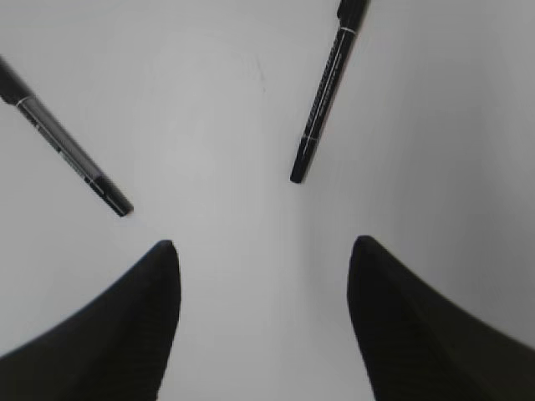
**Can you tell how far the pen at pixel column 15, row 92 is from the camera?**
I'd estimate 24.5 centimeters.

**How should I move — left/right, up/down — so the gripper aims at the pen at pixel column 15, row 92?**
About 14.5 centimeters left and 2.2 centimeters up.

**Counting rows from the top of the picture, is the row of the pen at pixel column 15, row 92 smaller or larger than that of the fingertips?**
The row number is smaller for the pen at pixel column 15, row 92.

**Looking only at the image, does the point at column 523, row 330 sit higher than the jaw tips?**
No.

